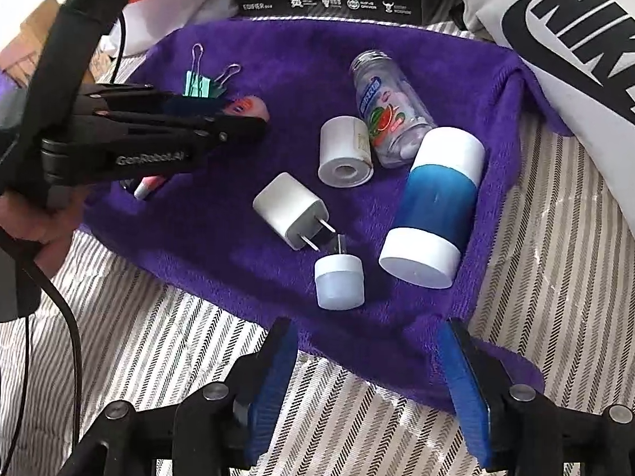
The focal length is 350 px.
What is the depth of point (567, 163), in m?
0.20
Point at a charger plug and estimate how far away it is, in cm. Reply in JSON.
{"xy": [292, 211], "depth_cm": 16.8}
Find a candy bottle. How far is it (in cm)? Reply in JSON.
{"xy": [390, 107], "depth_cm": 17.9}
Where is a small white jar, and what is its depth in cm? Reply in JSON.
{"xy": [339, 279], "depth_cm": 15.6}
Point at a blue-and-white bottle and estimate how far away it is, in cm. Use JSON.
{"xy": [432, 209], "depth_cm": 15.1}
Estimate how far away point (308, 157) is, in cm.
21.3
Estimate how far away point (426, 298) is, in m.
0.17
